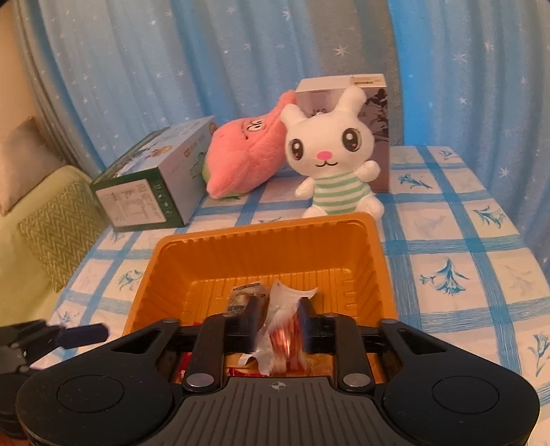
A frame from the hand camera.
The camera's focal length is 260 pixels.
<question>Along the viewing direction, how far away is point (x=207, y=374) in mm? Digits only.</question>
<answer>56</answer>
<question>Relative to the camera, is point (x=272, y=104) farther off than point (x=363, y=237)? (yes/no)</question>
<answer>Yes.</answer>
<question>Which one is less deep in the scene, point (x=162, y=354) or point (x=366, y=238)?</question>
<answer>point (x=162, y=354)</answer>
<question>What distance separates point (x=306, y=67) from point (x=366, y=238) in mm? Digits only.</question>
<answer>486</answer>
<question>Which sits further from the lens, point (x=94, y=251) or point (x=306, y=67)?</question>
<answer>point (x=306, y=67)</answer>
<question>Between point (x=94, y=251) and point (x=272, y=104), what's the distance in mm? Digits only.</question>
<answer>559</answer>
